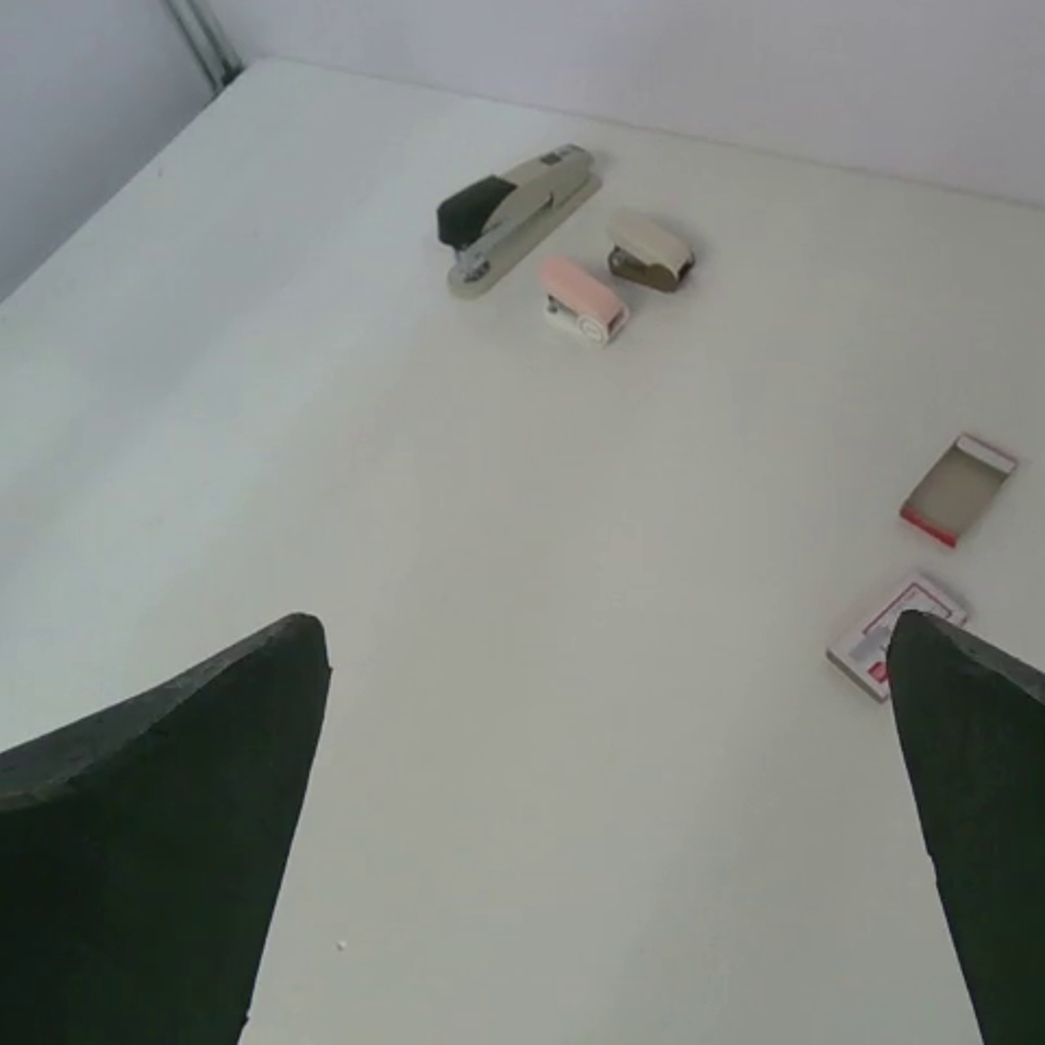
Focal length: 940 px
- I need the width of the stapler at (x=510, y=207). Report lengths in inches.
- 2.6 inches.
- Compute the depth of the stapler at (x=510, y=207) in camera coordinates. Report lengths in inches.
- 27.0 inches.
